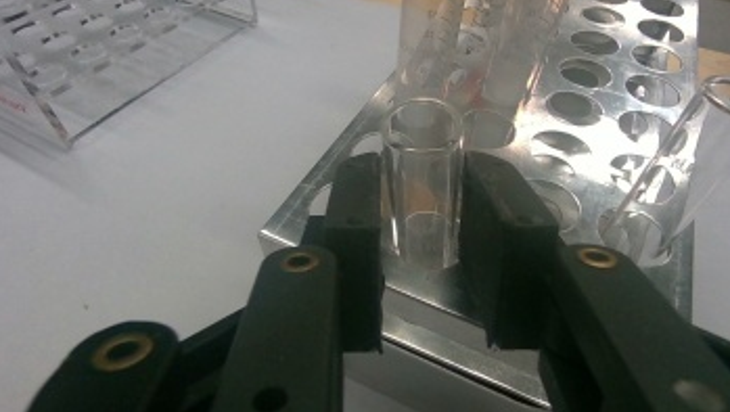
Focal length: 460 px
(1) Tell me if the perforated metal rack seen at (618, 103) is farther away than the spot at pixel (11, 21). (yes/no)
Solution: no
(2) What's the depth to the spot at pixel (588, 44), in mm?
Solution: Around 173mm.
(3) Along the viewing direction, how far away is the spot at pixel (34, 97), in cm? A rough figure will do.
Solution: Around 22cm.
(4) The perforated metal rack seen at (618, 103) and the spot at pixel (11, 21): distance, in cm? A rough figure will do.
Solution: roughly 24cm
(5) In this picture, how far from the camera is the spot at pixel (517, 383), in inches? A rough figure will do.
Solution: It's about 5in away.
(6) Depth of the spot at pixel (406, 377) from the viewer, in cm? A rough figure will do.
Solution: 14cm, roughly.
